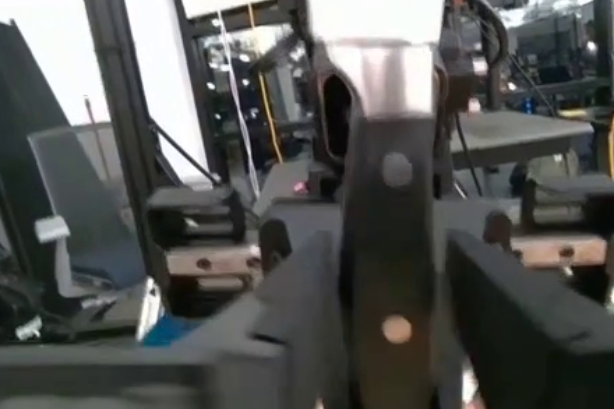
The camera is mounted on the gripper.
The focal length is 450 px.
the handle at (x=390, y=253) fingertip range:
13 mm
